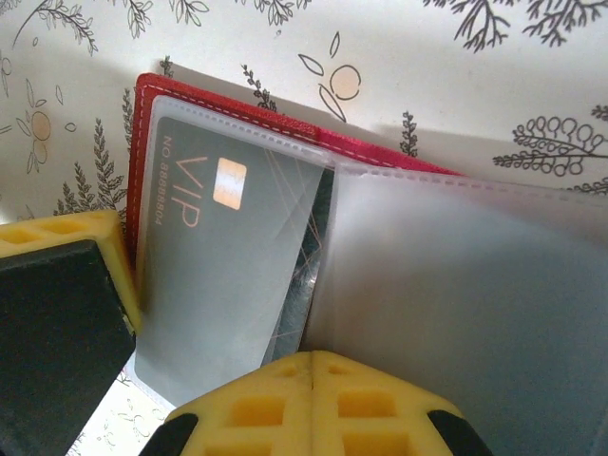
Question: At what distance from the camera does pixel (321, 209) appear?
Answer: 8.5 centimeters

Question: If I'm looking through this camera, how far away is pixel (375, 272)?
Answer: 8.3 centimeters

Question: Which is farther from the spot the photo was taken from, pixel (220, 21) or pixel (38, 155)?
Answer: pixel (38, 155)

